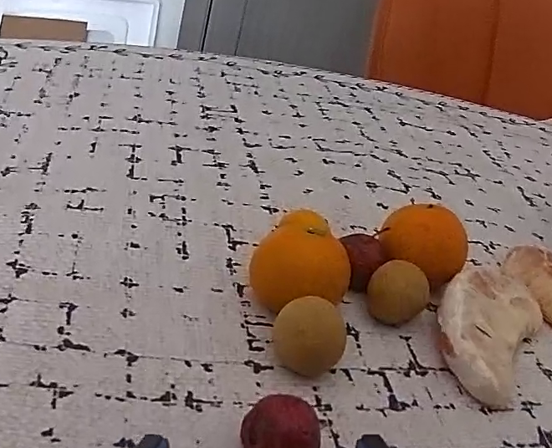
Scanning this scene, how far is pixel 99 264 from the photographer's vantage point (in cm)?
24.0

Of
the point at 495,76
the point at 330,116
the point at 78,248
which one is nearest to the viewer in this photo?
the point at 78,248

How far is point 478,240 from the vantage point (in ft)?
1.11

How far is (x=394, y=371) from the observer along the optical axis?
0.749 feet

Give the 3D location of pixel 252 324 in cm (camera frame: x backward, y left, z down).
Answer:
(-23.3, 0.9, 3.8)

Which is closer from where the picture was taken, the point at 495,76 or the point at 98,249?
the point at 98,249

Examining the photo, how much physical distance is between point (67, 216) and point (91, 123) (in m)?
0.11

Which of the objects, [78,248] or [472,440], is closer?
[472,440]

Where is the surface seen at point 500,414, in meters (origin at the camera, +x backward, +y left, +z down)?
(-0.219, -0.087, 0.071)

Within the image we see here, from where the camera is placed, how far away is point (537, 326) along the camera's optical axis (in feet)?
0.88

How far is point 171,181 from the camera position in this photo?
0.31 m

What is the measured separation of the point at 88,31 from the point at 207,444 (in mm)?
1624

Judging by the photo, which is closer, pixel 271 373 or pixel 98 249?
pixel 271 373

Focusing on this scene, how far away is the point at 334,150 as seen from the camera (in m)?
0.39

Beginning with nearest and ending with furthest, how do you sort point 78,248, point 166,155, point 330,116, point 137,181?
1. point 78,248
2. point 137,181
3. point 166,155
4. point 330,116

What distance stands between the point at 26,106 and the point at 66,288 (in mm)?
190

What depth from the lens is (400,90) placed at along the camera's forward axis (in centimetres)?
57.1

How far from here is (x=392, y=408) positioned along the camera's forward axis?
0.692ft

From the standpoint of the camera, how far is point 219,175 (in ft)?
1.06

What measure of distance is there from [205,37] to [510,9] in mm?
1017

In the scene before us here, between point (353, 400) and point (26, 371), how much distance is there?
11.1 centimetres

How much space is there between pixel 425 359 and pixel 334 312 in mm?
50

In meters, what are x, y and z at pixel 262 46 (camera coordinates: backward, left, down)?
(-1.752, 0.038, -0.515)
